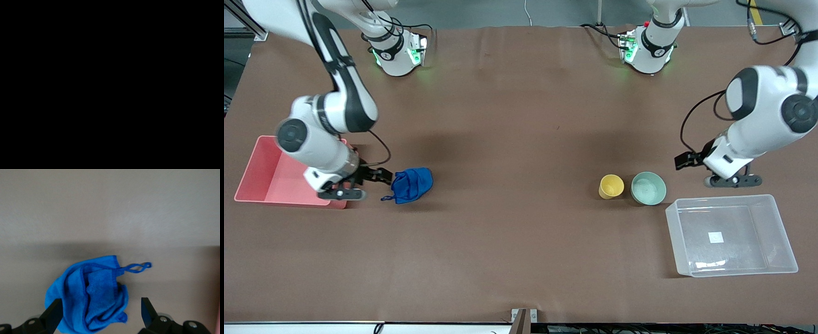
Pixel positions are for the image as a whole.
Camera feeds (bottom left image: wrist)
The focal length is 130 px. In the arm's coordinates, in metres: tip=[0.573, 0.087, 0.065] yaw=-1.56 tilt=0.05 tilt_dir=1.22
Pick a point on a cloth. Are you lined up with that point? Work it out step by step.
Cloth: pixel (91, 298)
Going straight down, the gripper lands at: (103, 292)
Error right in the picture ≈ -0.018 m
Error up in the picture ≈ -0.006 m
Picture right, in the arm's axes = (cos(yaw), sin(yaw)) = (cos(-1.56), sin(-1.56)) = (0.011, -1.000)
Picture up, in the arm's axes = (-sin(yaw), cos(yaw)) = (1.000, 0.011)
Move = error right × picture right + error up × picture up = -0.018 × (0.011, -1.000) + (-0.006) × (1.000, 0.011) = (-0.006, 0.018) m
Goal = tip + move = (0.573, 0.087) + (-0.006, 0.018) = (0.567, 0.105) m
Distance to move = √((-0.006)² + 0.018²) = 0.019 m
Lined up (within 0.02 m)? 0.019 < 0.02, so yes
